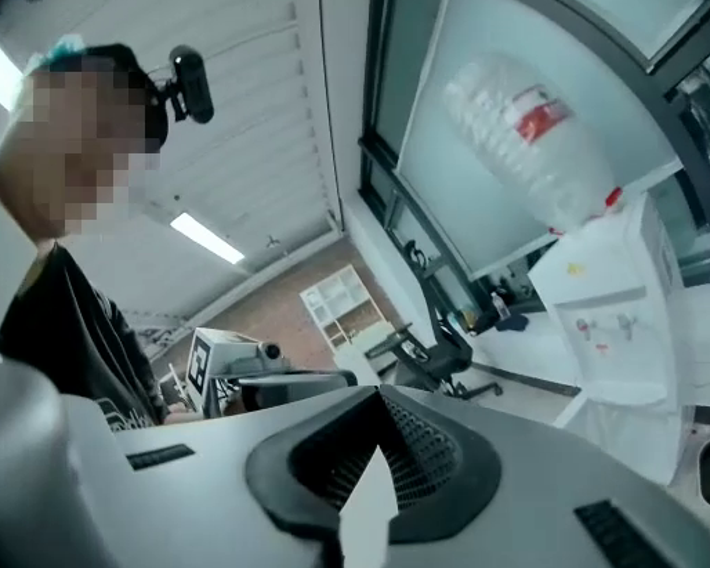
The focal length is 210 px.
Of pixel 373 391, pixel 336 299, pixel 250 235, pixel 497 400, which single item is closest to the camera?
pixel 373 391

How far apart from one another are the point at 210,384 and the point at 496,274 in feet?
6.06

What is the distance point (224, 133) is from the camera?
55.56 inches

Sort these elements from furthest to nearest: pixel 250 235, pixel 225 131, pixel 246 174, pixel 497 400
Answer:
pixel 250 235, pixel 246 174, pixel 225 131, pixel 497 400

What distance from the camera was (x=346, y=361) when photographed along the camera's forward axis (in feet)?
9.80

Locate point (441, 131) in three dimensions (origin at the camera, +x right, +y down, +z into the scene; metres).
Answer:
(0.537, -0.999, 1.103)

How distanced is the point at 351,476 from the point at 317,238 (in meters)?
3.70

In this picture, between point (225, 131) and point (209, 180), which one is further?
point (209, 180)

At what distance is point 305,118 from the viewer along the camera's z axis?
1.71m

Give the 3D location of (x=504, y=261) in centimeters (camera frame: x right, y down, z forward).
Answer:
(103.8, -15.6, 122.5)

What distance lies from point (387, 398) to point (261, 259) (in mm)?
3803

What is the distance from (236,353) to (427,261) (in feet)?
7.68

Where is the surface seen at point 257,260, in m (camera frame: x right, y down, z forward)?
(-1.667, -0.396, 3.442)

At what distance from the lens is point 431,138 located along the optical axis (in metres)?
1.22

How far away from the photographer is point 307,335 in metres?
3.48

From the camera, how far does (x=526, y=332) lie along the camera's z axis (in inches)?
38.20

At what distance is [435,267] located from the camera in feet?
7.14

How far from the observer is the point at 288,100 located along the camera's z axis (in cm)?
145.0

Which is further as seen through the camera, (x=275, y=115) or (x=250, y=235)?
(x=250, y=235)

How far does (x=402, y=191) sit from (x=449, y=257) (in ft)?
2.54

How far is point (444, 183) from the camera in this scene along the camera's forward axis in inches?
54.52

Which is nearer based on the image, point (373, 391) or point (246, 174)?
point (373, 391)

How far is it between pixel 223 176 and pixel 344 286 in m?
2.37
